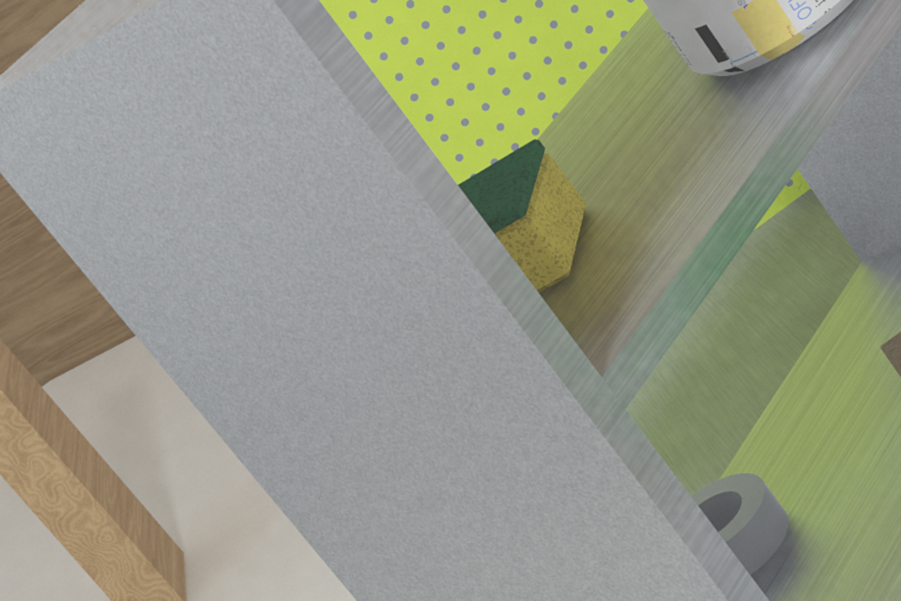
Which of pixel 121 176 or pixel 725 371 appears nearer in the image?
pixel 121 176

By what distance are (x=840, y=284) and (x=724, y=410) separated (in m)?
0.098

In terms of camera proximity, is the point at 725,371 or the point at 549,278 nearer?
the point at 549,278

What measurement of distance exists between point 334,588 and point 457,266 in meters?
2.384

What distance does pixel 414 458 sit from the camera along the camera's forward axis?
74.4 centimetres

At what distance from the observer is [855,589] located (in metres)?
0.830

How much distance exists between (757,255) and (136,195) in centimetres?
54.3

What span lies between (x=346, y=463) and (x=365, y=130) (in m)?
0.172

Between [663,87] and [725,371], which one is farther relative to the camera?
[725,371]

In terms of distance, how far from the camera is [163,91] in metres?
0.682

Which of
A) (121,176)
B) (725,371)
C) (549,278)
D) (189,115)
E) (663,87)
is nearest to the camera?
(189,115)

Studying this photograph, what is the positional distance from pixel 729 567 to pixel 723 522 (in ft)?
0.750

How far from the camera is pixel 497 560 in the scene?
0.758 meters

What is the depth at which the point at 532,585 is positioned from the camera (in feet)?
2.482

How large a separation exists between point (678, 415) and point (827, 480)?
185 millimetres

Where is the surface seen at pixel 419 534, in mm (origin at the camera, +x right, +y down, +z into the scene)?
(-11, 86, 775)

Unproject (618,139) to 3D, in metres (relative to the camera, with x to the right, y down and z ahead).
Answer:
(0.069, -0.066, 0.868)

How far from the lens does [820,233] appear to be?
45.89 inches

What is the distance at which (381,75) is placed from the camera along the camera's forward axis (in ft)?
3.848

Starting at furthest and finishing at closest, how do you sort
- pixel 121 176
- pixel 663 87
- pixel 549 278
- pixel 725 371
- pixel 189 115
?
1. pixel 725 371
2. pixel 663 87
3. pixel 549 278
4. pixel 121 176
5. pixel 189 115

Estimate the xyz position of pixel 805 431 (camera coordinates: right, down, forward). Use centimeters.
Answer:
(16.1, 5.9, 96.0)

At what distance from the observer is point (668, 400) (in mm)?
1113

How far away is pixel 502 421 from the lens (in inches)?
27.56
